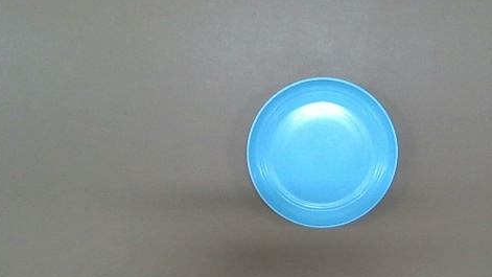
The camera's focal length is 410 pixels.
**Question:** How far away from the viewer does the blue plate seen at (322, 144) sit (m)? Leave out the unit.
**Answer:** 0.547

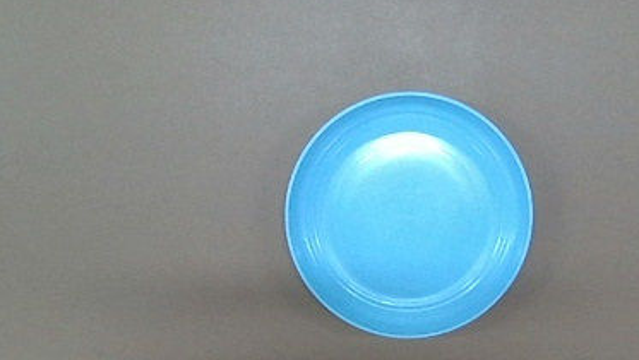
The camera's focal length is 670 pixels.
**Question:** How far away from the viewer does the blue plate seen at (410, 204) sit (m)? Leave out the unit.
**Answer:** 0.547

